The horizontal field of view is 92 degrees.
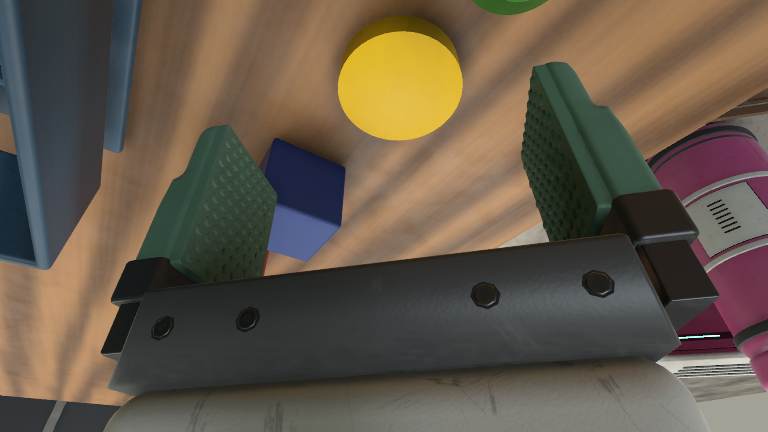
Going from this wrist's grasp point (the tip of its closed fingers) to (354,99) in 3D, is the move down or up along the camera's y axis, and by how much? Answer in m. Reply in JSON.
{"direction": "up", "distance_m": 0.027}

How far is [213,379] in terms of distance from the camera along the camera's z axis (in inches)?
2.49

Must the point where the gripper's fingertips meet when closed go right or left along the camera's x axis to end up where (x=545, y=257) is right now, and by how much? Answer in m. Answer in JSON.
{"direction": "right", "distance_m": 0.028}

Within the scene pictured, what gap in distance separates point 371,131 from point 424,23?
0.054 metres

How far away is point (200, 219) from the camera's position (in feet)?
0.329

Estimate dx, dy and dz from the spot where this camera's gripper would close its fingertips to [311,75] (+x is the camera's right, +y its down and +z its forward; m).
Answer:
(-0.034, -0.040, 0.046)

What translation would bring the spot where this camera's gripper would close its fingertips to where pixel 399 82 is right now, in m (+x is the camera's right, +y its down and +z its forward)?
(0.007, -0.031, 0.030)

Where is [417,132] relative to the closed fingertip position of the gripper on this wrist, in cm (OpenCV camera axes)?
(1.7, -1.6, 5.6)

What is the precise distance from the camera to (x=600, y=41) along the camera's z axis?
16.2 cm

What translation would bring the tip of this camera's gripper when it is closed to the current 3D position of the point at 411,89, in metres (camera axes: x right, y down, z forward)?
(0.012, -0.029, 0.033)

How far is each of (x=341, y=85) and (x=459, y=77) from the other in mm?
52

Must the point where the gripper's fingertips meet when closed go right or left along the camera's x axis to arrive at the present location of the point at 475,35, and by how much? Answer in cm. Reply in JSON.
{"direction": "right", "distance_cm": 4.0}

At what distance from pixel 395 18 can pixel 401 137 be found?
0.180 feet

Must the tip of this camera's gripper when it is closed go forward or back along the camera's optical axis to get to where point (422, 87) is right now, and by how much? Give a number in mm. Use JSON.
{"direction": "forward", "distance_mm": 32}

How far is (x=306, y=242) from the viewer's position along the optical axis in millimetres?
208

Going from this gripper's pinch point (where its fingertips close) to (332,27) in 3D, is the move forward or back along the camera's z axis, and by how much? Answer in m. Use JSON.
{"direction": "forward", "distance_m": 0.028}

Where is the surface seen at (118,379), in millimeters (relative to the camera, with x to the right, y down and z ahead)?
(-48, 30, 67)

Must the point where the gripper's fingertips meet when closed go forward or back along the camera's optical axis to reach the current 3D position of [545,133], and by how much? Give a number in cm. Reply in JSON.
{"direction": "back", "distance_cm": 2.8}

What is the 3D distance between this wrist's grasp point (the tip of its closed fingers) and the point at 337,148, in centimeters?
8.8

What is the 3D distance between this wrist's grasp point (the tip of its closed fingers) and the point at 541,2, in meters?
0.061
